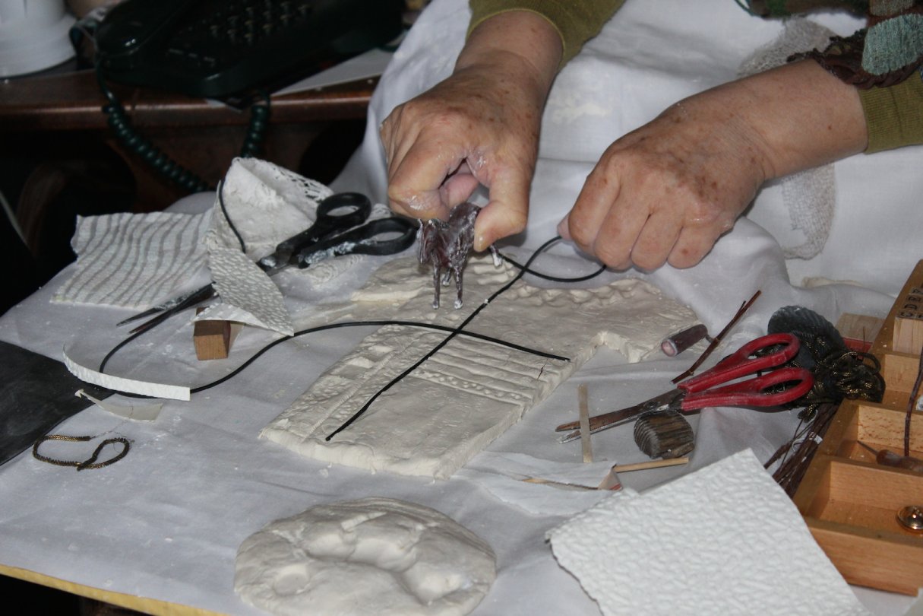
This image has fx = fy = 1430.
How wide do my fingers need to spread to hold the clay animal figurine @ column 450, row 246? Tell me briefly.
Maybe 5.0 cm.
I'm trying to figure out if the clay animal figurine @ column 450, row 246 or the green coiled phone cord @ column 164, row 160 is closer to the camera. Which? Answer in a sentence.
That's the clay animal figurine.
Please compute the straight-line distance between the striped textured cloth @ column 134, row 258 and the green coiled phone cord @ column 164, row 160. Tell me briefly.
roughly 26.0 cm
please estimate depth for the striped textured cloth @ column 134, row 258
Tell me briefly.
93.5 cm, roughly.
